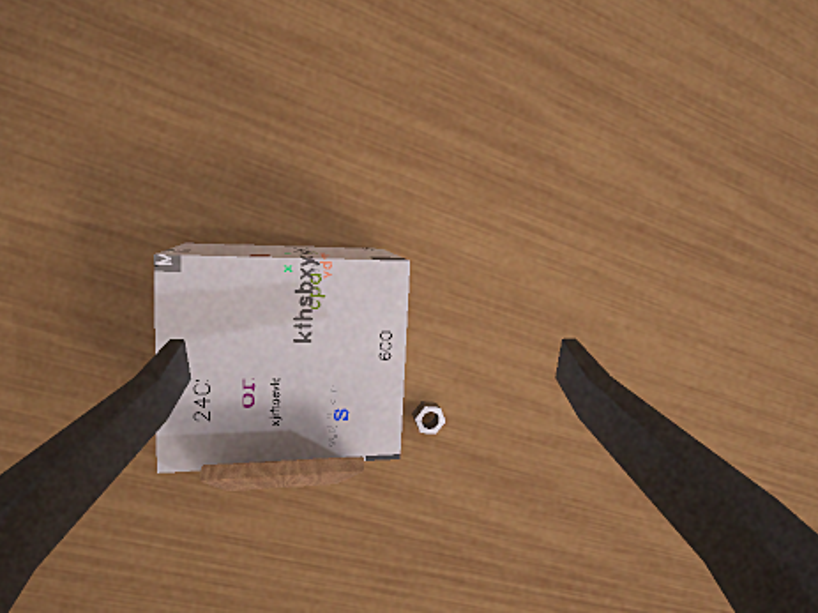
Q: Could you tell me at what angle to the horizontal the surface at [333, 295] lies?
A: About 0°
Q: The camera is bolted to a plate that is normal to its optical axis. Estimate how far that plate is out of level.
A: About 18°
